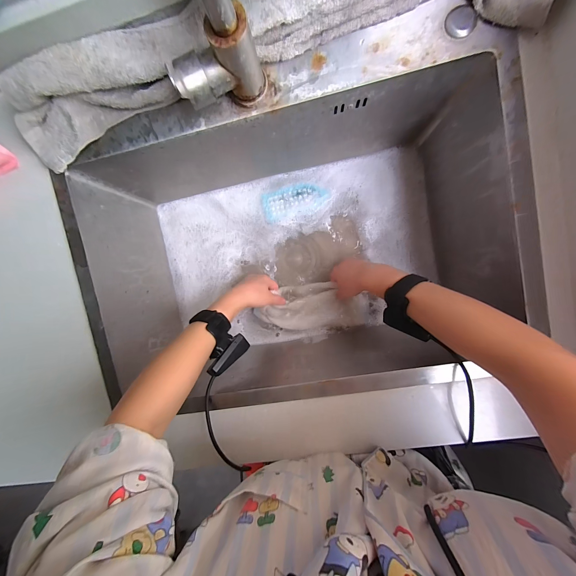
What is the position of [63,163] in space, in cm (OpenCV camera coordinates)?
(-30.5, -17.0, 33.0)

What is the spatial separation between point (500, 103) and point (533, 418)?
1.069 ft

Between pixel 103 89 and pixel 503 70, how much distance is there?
1.522 ft

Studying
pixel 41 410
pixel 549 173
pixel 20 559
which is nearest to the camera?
pixel 20 559

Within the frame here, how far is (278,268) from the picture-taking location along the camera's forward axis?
50.9 centimetres

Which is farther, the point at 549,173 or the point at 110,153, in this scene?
the point at 110,153

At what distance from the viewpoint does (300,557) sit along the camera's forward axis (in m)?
0.18

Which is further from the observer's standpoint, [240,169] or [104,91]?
[240,169]

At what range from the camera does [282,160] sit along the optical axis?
1.413ft

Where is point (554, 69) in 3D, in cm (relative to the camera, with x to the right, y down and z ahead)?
(27.8, -22.8, 25.3)

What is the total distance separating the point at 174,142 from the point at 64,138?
148 millimetres

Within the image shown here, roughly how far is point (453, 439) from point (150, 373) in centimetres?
38.5

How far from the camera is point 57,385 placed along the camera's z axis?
131.5cm

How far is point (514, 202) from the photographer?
283mm

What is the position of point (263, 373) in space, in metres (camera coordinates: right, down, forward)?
(-0.040, 0.137, 0.388)

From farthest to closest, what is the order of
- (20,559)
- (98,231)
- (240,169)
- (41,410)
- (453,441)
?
(41,410)
(240,169)
(98,231)
(453,441)
(20,559)

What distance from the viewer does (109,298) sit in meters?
0.37

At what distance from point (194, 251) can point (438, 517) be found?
0.53 m

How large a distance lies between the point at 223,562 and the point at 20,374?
155.6 cm

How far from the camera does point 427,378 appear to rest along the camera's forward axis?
0.31 metres

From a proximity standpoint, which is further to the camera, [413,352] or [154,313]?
[154,313]

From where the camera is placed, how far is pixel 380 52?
27.9 cm

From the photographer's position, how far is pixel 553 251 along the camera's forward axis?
292 millimetres
